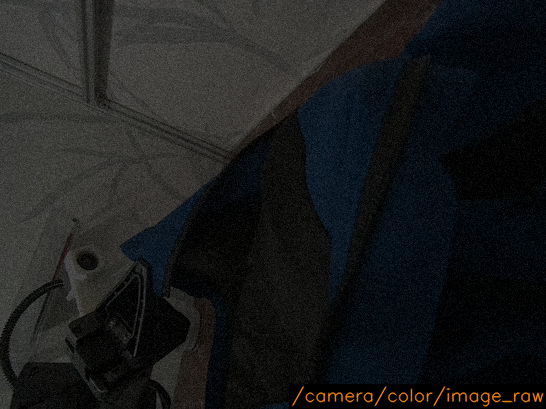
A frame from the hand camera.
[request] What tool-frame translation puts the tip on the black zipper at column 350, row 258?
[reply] 1.4in to the right, 1.5in up, 0.6in forward
